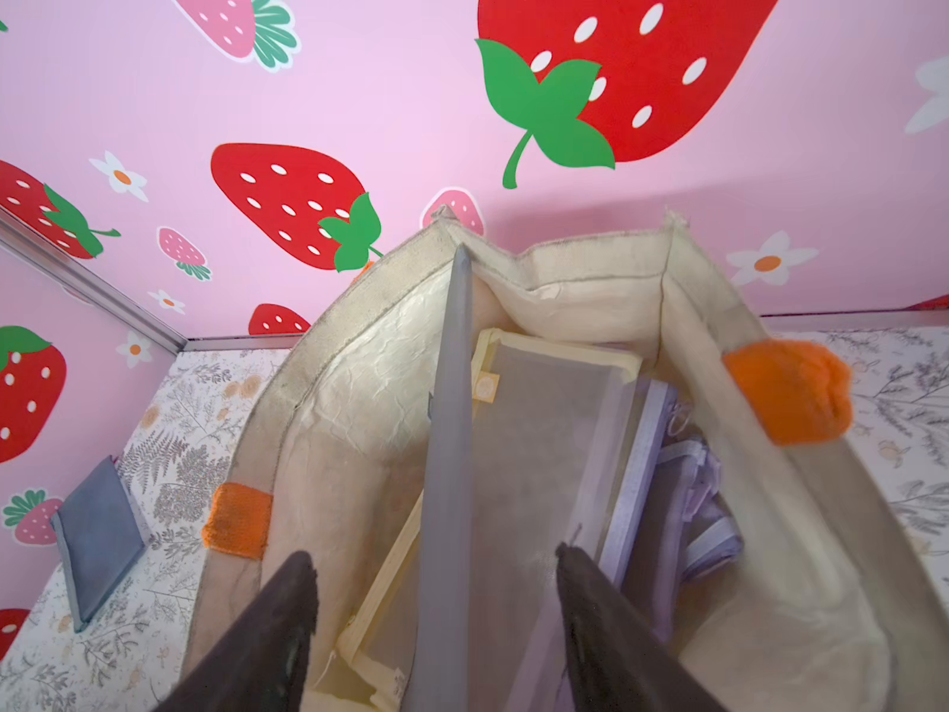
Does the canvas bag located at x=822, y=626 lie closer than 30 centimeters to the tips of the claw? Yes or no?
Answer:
Yes.
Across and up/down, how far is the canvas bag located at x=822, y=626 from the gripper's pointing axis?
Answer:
Right: 15.4 centimeters, down: 7.5 centimeters.
